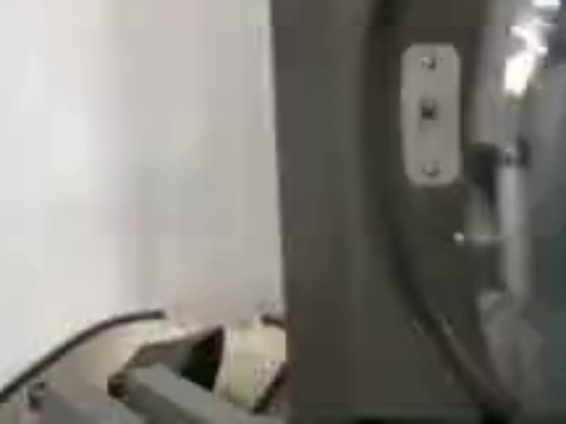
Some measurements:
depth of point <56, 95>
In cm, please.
138.7 centimeters

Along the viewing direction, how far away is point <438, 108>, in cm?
51.6 centimeters

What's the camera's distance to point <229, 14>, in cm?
133.6 centimeters

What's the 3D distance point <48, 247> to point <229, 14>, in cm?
47.2 centimeters

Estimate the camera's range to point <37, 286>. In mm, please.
1455 millimeters

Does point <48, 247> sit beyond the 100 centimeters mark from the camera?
yes

